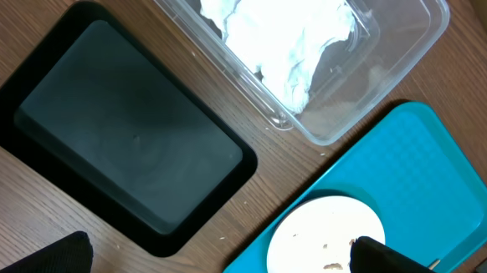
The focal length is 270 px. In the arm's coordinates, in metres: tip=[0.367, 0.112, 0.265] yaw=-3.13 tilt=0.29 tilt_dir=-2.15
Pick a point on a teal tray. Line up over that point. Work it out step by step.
Teal tray: at (404, 170)
Spot straight below the gripper: (188, 134)
Error right in the picture: about 0.329 m
Error up in the picture: about -0.062 m
Picture right, in the arm's axes = (cos(yaw), sin(yaw)) = (cos(-3.13), sin(-3.13)) = (-1.000, -0.012)
Picture up, in the arm's axes = (-sin(yaw), cos(yaw)) = (0.012, -1.000)
Move = error right * picture right + error up * picture up = 0.329 * (-1.000, -0.012) + (-0.062) * (0.012, -1.000) = (-0.330, 0.058) m
Goal = tip + move = (0.367, 0.112) + (-0.330, 0.058) = (0.037, 0.170) m
Length of the move = sqrt((-0.330)^2 + 0.058^2) = 0.335 m
Lined up before moving (within 0.02 m)? 0.335 >= 0.02, so no
